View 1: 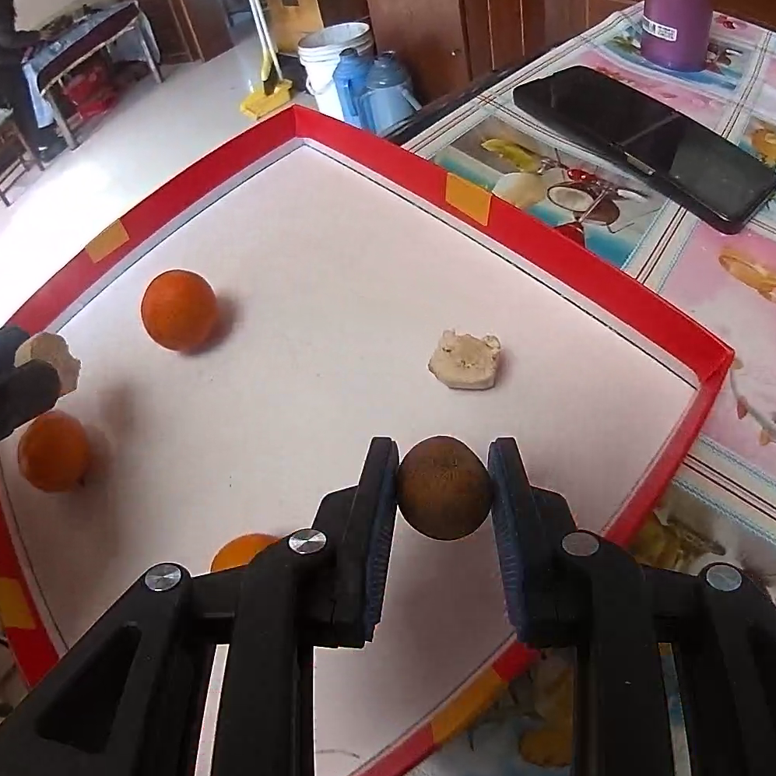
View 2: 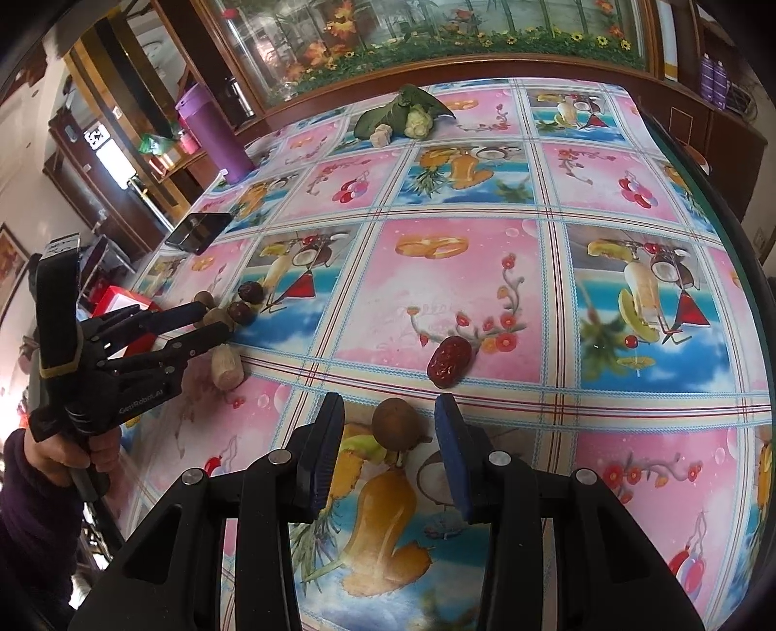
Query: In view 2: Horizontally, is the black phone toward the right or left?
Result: Left.
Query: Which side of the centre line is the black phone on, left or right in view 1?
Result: Right.
